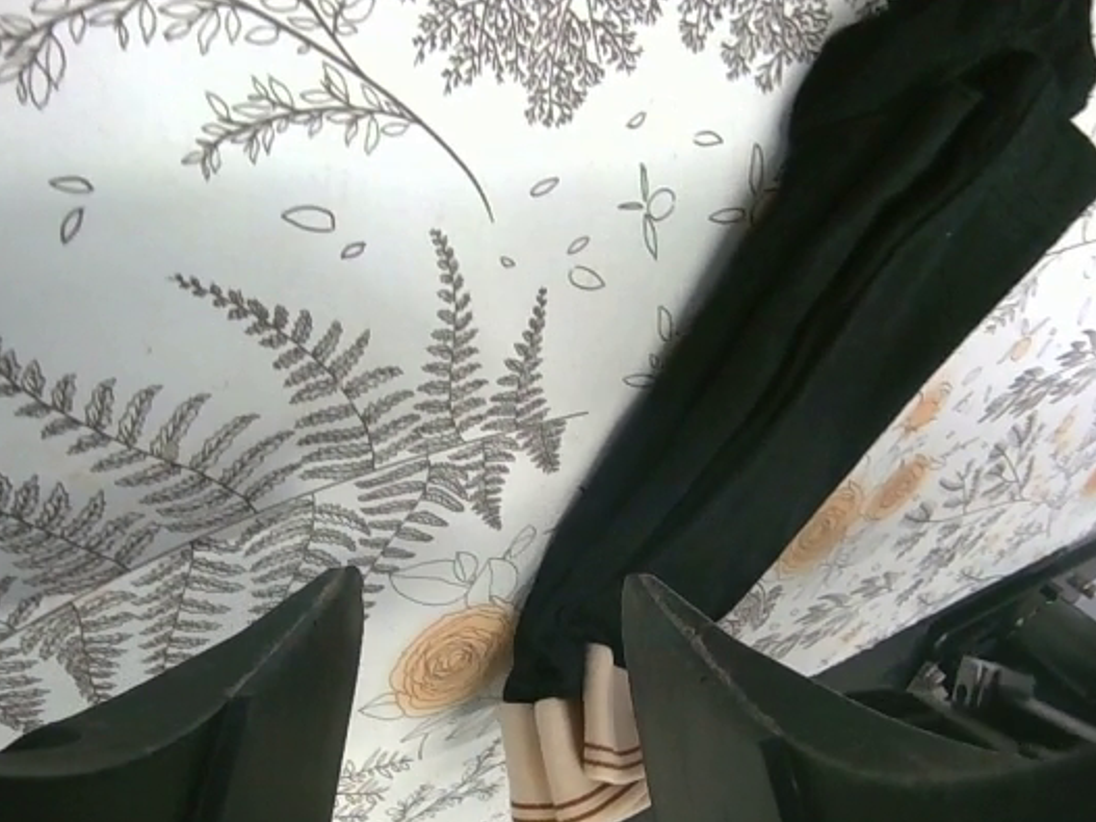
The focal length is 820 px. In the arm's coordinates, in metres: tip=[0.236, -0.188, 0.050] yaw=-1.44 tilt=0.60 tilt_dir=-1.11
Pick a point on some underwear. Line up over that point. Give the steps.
Underwear: pixel (847, 298)
Where the gripper would land: (402, 489)
Offset right in the picture ≈ 0.102 m
Offset up in the picture ≈ 0.026 m
Picture right, in the arm's axes = (cos(yaw), sin(yaw)) = (cos(-1.44), sin(-1.44)) = (0.130, -0.991)
Picture up, in the arm's axes = (-sin(yaw), cos(yaw)) = (0.991, 0.130)
Move = offset right × picture right + offset up × picture up = 0.102 × (0.130, -0.991) + 0.026 × (0.991, 0.130) = (0.039, -0.098) m
New position = tip + move = (0.236, -0.188) + (0.039, -0.098) = (0.275, -0.286) m
Length of the move = √(0.039² + (-0.098)²) = 0.105 m
Already lined up (within 0.02 m)? 0.105 ≥ 0.02, so no
